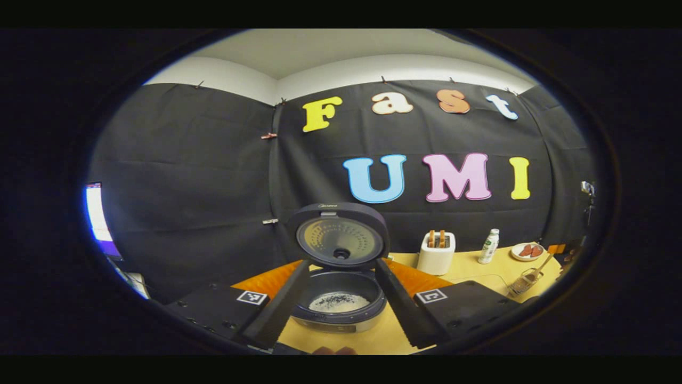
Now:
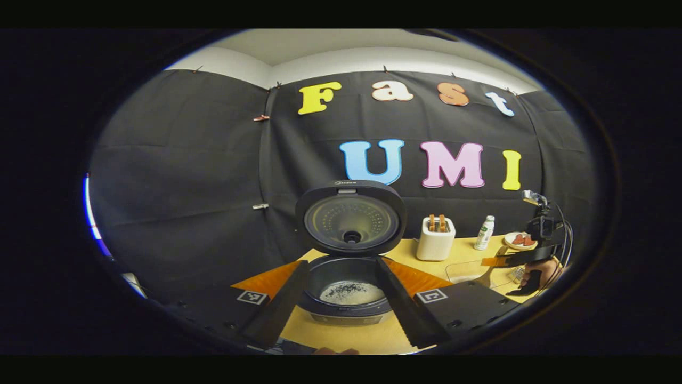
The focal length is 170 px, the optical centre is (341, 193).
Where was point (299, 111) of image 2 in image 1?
[304, 128]
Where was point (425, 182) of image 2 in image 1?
[429, 197]
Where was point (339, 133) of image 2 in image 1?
[342, 149]
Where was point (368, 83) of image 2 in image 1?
[368, 96]
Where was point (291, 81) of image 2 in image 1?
[295, 96]
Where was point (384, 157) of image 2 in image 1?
[387, 173]
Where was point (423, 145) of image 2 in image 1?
[425, 158]
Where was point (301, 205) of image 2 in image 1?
[291, 224]
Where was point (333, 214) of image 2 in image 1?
[321, 233]
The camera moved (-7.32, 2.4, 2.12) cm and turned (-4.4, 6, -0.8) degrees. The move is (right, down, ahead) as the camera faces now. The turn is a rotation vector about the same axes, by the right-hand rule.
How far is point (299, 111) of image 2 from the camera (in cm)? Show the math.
Same point in image 1: (304, 128)
Lens distortion: too large to triangulate
Estimated depth ≈ 89.3 cm
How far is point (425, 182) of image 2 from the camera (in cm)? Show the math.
Same point in image 1: (429, 197)
Lens distortion: too large to triangulate
Estimated depth ≈ 76.8 cm
